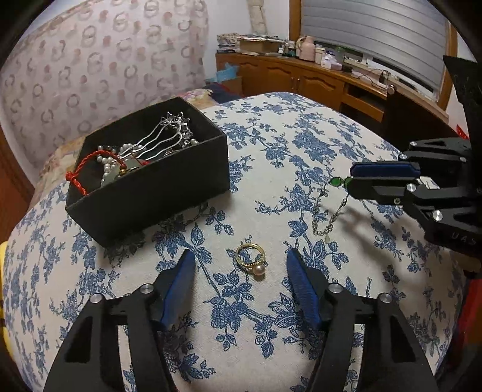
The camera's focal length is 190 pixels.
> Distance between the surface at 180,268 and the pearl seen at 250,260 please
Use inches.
2.0
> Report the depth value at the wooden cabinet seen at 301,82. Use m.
1.105
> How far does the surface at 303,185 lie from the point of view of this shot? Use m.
0.170
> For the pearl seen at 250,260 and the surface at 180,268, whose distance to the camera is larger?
pearl seen at 250,260
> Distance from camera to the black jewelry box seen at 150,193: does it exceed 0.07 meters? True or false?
True
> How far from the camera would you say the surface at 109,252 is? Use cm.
12.6
